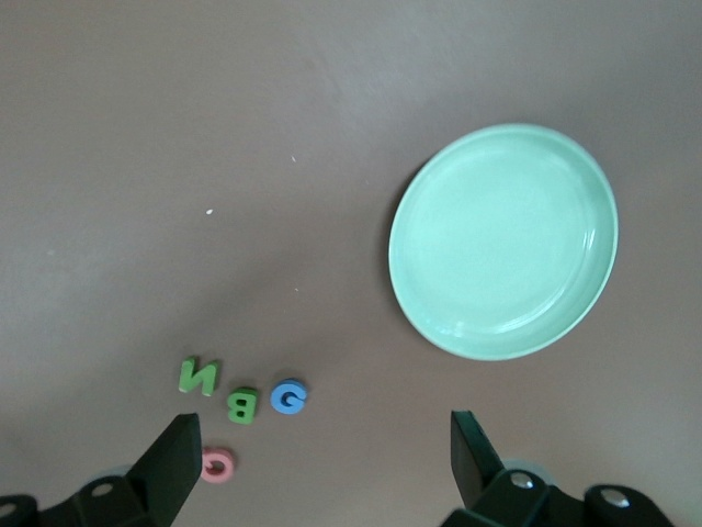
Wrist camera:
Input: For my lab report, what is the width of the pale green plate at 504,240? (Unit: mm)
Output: 200 mm
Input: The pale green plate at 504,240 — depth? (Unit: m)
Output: 0.374 m
